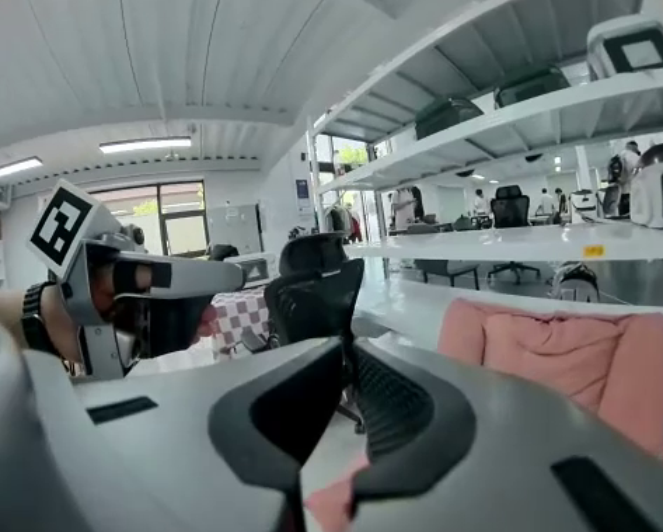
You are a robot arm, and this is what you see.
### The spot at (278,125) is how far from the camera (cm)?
247.2 cm

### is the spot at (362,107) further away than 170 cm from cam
no

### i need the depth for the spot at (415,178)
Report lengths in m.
1.323 m

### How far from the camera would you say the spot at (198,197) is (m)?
3.935 m

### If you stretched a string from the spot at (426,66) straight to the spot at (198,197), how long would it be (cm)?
466.3 cm

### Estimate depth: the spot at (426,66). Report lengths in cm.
64.0 cm

